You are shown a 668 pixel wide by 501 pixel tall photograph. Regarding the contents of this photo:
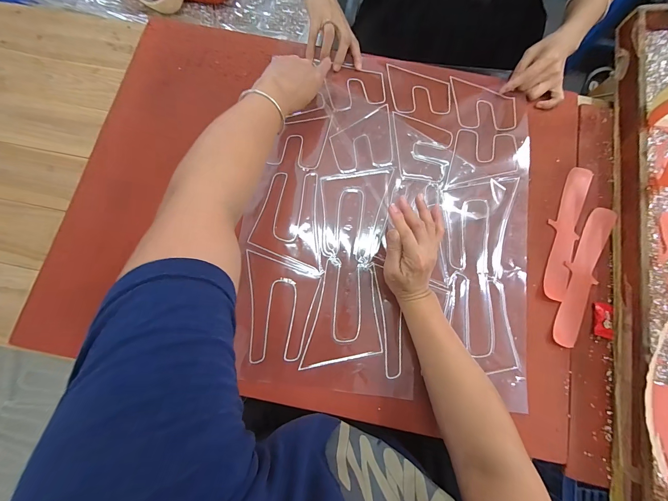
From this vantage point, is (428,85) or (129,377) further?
(428,85)

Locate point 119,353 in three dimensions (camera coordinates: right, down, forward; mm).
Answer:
(-120, 57, 162)

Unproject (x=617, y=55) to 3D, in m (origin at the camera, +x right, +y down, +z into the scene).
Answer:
(0.511, -0.351, 0.524)

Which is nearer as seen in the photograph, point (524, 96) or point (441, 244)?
point (441, 244)

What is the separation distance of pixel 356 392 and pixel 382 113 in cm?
44.3

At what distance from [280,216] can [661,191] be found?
24.49 inches

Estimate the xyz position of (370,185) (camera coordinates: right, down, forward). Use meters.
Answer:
(0.060, -0.106, 0.472)

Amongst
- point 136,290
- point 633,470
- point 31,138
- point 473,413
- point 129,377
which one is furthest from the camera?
point 31,138

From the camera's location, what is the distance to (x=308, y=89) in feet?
1.350

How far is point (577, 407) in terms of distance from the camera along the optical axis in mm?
408

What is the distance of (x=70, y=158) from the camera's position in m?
0.509

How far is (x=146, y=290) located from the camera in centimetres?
18.9

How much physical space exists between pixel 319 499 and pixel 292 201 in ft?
1.212

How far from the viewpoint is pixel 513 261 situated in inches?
17.43

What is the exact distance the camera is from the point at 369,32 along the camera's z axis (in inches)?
28.80

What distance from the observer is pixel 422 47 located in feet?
2.142

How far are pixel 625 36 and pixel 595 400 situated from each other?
2.027 feet

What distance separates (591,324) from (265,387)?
482 mm

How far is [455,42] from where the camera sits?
620 millimetres

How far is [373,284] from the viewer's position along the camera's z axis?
442 millimetres

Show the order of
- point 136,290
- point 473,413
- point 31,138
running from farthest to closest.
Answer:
point 31,138 > point 473,413 > point 136,290

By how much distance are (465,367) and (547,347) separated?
0.586 feet
